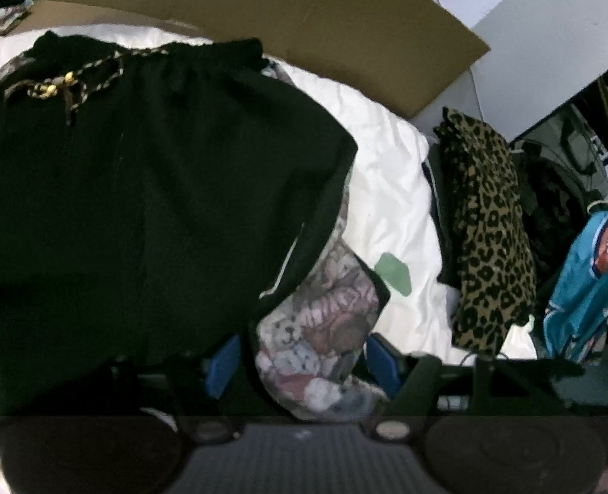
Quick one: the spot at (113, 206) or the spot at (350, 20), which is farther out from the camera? the spot at (350, 20)
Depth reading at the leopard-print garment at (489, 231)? 32.2 cm
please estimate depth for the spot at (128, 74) 22.4 cm
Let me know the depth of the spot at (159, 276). 18.9 cm
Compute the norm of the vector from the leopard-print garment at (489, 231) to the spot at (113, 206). 39.0 cm
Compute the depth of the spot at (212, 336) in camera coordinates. 19.1 cm
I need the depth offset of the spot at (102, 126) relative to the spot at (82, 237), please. 3.0 cm
